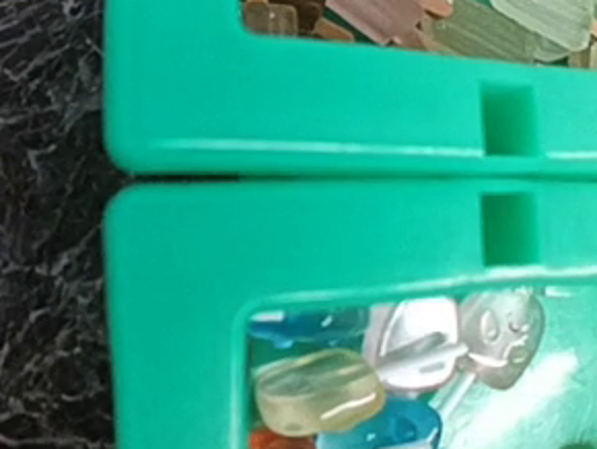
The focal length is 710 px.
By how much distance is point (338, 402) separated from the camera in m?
0.123

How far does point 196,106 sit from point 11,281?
87 millimetres

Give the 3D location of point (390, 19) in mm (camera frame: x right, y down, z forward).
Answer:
(19, -40, 137)

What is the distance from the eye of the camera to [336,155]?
0.057 m

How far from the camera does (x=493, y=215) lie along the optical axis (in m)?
0.065

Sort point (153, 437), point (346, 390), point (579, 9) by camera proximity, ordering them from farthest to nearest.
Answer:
1. point (579, 9)
2. point (346, 390)
3. point (153, 437)

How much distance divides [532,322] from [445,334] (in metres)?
0.024

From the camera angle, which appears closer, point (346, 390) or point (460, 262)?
point (460, 262)

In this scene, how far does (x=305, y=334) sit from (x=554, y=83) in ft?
0.241

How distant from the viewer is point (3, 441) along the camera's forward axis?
122mm

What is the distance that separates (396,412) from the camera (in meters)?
0.135

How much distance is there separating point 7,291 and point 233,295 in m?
0.085

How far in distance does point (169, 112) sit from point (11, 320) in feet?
0.288

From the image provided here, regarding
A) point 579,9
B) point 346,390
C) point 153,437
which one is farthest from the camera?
point 579,9

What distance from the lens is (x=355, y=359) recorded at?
5.03 inches

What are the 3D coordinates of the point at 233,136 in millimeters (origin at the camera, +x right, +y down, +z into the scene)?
(-5, -7, 54)

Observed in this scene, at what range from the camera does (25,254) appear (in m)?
0.125

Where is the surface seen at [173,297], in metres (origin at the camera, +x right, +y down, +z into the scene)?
(-0.009, 0.006, 0.053)

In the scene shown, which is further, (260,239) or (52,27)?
(52,27)

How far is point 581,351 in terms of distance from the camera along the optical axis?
0.526 feet

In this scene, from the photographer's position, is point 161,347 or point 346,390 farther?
point 346,390

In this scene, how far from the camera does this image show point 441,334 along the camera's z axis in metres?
0.139
